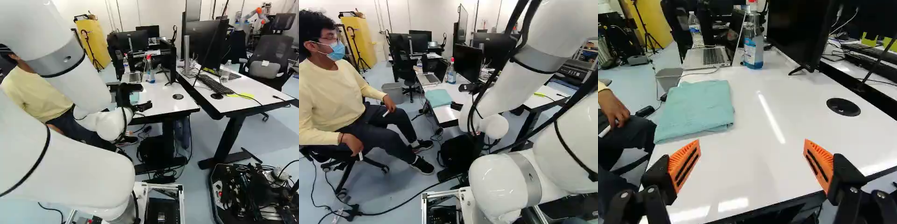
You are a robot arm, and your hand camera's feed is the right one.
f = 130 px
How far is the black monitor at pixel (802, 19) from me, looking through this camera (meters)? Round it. about 0.48 m
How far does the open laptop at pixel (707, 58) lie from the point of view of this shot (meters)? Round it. about 0.69 m
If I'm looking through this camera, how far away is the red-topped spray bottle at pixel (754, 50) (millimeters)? about 555 mm
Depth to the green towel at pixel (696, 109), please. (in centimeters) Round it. about 36 cm
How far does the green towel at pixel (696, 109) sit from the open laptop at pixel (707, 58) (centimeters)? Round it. about 42 cm
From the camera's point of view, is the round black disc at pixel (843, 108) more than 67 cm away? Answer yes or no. no
